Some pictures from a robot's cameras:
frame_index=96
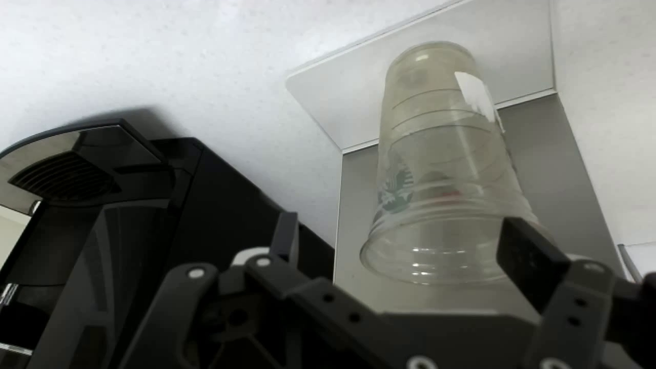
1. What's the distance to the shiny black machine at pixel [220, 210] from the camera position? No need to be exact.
0.40 metres.
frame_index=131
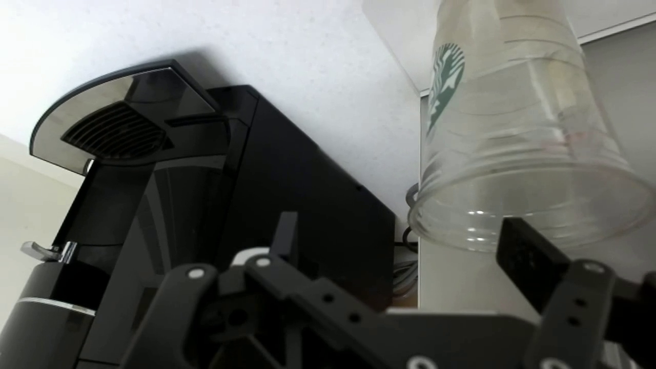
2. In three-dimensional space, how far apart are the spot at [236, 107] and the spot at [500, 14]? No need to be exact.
0.23 metres.
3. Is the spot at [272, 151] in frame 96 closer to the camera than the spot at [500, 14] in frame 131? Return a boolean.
False
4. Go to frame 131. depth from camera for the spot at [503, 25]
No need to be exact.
0.18 metres.
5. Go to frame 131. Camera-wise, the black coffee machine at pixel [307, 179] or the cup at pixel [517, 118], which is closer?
The cup.
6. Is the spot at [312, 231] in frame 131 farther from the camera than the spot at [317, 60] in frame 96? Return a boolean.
True
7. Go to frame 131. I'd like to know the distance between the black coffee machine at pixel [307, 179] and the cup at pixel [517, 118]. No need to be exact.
0.27 metres.
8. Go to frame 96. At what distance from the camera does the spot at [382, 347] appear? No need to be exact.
0.07 metres.
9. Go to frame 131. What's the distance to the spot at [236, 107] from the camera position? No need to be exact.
0.34 metres.
